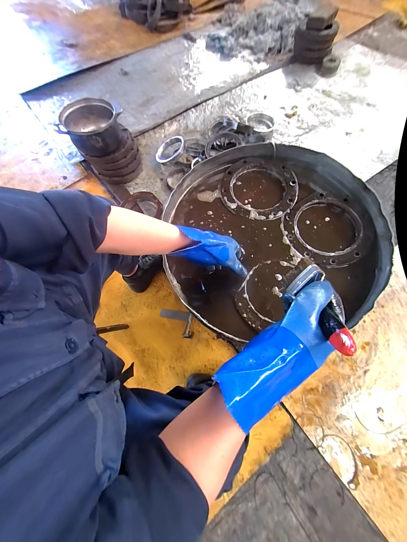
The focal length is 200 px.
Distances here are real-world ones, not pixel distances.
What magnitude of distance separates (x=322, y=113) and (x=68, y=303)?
5.269 ft

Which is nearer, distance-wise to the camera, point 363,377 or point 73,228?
point 73,228

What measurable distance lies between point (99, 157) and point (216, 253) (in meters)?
0.882

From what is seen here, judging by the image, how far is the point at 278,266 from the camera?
50.5 centimetres

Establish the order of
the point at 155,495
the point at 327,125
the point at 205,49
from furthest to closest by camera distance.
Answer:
the point at 205,49
the point at 327,125
the point at 155,495

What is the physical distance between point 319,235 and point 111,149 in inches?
36.43

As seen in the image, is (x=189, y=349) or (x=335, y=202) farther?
(x=189, y=349)

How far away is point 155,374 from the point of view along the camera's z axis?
733 mm

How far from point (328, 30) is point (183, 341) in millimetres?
1943

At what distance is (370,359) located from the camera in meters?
0.748

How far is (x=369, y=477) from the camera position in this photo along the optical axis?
64.4 centimetres

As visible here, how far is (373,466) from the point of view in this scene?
64.8 centimetres

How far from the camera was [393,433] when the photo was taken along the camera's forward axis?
678 millimetres

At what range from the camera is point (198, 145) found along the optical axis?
1132 millimetres

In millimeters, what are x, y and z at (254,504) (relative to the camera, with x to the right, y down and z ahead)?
(160, 735, 613)

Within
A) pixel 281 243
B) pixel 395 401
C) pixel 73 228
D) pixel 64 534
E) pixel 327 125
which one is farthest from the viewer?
pixel 327 125

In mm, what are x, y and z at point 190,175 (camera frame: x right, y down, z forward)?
(-37, -282, 575)

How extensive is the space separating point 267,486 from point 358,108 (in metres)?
1.879

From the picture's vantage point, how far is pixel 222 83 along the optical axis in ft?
4.196

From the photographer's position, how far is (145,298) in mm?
850

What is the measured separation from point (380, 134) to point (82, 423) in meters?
1.645

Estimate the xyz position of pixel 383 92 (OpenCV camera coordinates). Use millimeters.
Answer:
(1075, -1072, 1167)

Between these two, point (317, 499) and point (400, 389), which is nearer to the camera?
point (317, 499)
